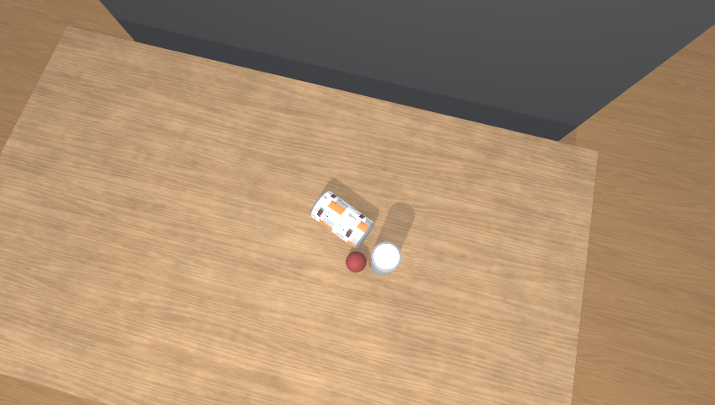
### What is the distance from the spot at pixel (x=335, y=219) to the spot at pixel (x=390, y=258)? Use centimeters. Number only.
14.8

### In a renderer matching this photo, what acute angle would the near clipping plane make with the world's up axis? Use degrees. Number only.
76

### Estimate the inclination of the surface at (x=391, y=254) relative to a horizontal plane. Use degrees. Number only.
0

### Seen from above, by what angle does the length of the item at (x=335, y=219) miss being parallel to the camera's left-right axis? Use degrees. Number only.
36

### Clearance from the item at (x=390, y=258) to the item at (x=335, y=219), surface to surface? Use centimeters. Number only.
3.0

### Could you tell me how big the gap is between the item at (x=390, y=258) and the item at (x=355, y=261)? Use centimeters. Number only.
0.6

